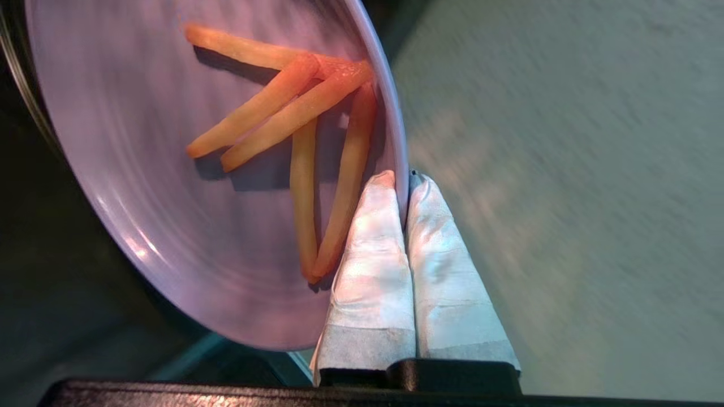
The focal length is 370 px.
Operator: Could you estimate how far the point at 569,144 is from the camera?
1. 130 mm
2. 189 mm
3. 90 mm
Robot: 2
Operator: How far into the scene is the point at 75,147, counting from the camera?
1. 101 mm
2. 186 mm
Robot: 2
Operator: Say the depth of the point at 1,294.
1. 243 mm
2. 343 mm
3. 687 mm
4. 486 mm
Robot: 1
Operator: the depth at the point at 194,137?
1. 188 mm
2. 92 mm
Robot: 1
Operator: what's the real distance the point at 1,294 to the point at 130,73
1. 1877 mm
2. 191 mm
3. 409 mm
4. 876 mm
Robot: 2
